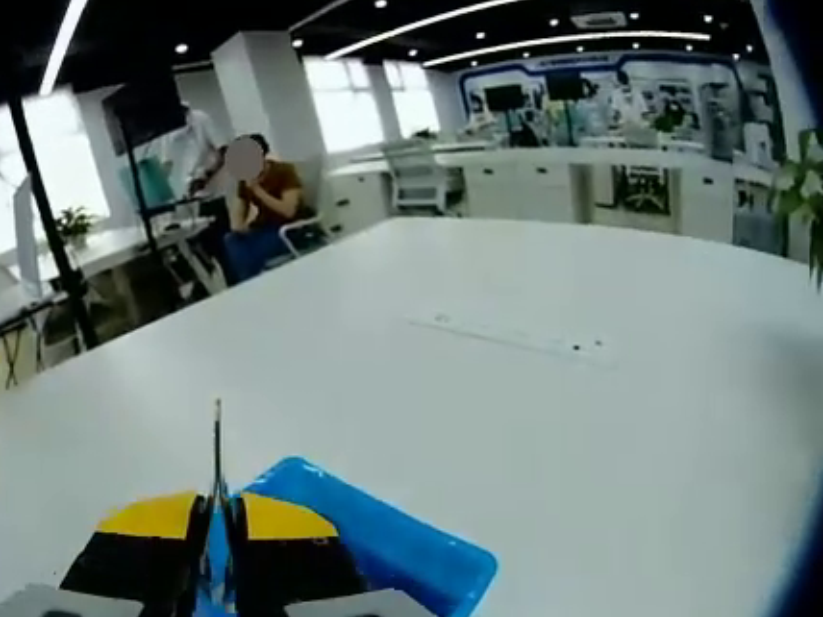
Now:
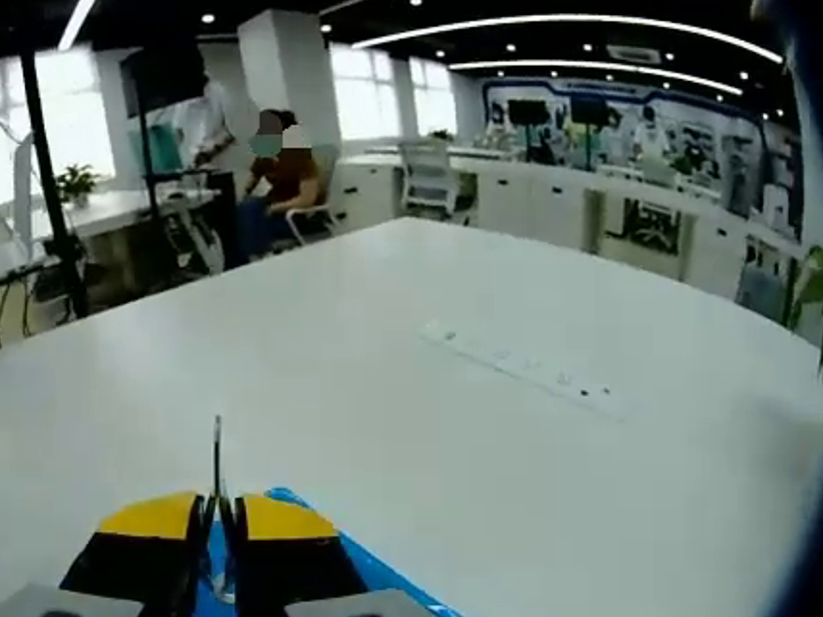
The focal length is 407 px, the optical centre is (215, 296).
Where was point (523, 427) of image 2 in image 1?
[521, 388]
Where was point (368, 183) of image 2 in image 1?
[358, 192]
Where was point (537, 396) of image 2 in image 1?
[532, 359]
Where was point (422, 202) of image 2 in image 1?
[412, 203]
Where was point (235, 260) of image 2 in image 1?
[234, 281]
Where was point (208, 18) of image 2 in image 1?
[182, 47]
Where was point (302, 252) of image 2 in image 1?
[297, 263]
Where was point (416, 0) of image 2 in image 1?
[381, 3]
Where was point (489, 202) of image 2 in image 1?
[478, 193]
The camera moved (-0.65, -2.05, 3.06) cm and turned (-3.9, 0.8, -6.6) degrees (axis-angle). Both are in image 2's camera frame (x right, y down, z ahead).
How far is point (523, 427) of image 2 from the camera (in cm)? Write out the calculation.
Same point in image 1: (521, 388)
Lens distortion: too large to triangulate
Estimated depth ≈ 28.1 cm
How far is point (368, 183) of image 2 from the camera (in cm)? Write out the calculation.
Same point in image 1: (358, 192)
Lens distortion: too large to triangulate
Estimated depth ≈ 297.2 cm
